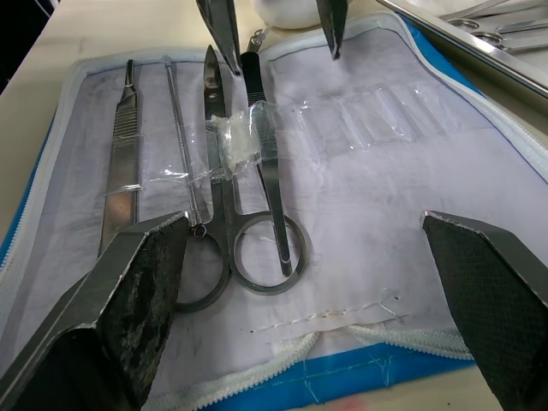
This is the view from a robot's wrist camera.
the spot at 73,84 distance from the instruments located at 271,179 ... 4.9 in
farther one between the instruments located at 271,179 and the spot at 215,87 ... the spot at 215,87
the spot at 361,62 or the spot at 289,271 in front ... the spot at 289,271
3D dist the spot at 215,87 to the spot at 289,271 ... 3.8 in
